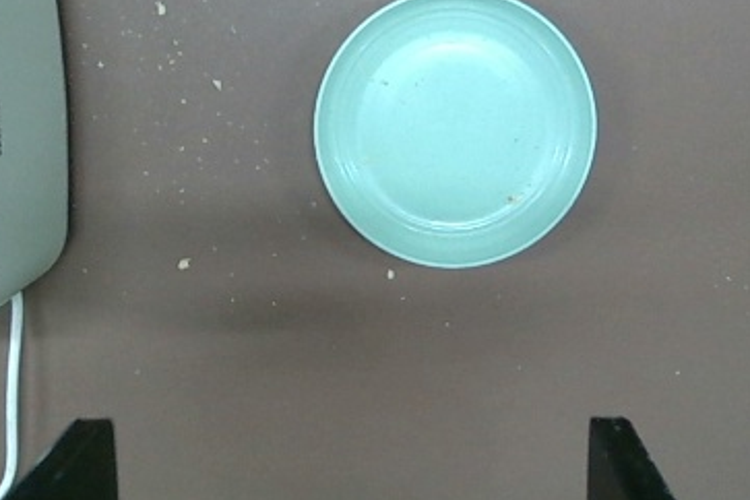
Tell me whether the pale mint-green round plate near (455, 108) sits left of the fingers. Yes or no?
No

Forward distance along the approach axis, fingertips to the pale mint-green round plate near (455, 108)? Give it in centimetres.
42.0 cm.

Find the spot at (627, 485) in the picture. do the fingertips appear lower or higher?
Higher.

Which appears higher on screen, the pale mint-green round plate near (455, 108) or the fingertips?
The pale mint-green round plate near (455, 108).

